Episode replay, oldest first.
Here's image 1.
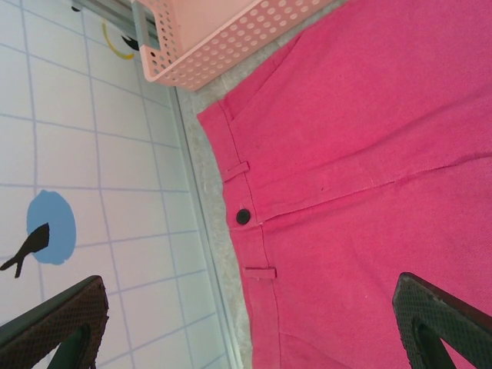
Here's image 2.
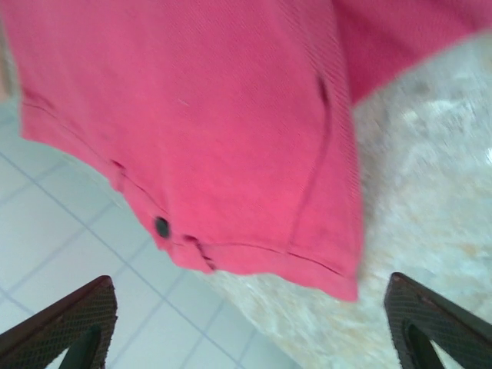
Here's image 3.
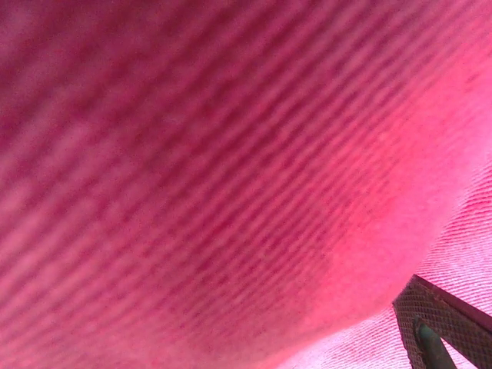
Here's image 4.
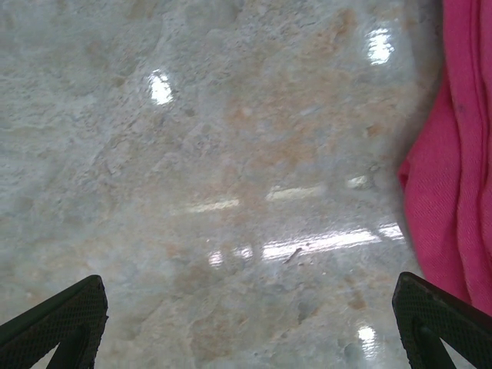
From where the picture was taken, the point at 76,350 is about 8.2 cm away.
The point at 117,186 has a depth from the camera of 19.8 cm.
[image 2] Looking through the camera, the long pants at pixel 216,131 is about 18.2 cm away.
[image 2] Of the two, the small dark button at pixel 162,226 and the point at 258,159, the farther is the small dark button at pixel 162,226.
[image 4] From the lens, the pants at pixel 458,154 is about 16.7 cm away.
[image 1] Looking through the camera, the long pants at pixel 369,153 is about 33.1 cm away.
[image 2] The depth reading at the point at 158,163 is 24.5 cm.
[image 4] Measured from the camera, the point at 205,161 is 19.1 cm away.
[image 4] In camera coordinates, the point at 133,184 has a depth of 19.7 cm.
